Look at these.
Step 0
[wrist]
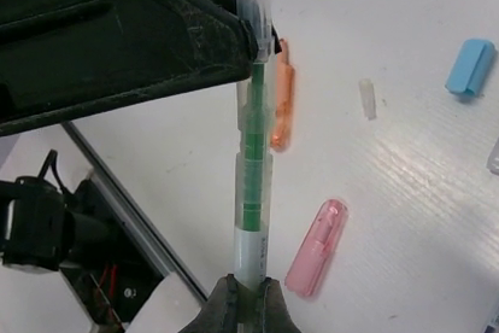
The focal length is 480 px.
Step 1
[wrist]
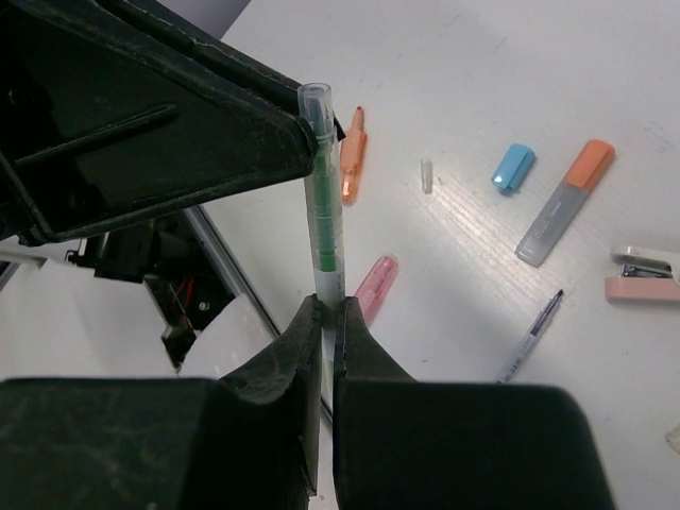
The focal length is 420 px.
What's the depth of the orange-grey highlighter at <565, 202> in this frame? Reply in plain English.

From where the picture was taken, the orange-grey highlighter at <565, 202> is about 0.352 metres away.

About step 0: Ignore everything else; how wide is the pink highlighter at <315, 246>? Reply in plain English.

The width across the pink highlighter at <315, 246> works out to 0.027 metres.

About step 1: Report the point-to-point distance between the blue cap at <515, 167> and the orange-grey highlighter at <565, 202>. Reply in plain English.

A string stretched from the blue cap at <515, 167> to the orange-grey highlighter at <565, 202> would measure 0.053 metres.

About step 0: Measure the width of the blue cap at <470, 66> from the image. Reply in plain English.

Side to side, the width of the blue cap at <470, 66> is about 0.025 metres.

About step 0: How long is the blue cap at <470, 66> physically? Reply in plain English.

At full length, the blue cap at <470, 66> measures close to 0.044 metres.

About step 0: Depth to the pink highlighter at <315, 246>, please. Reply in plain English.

The pink highlighter at <315, 246> sits 0.397 metres from the camera.

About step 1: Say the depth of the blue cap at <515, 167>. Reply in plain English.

Seen from the camera, the blue cap at <515, 167> lies at a depth of 0.373 metres.

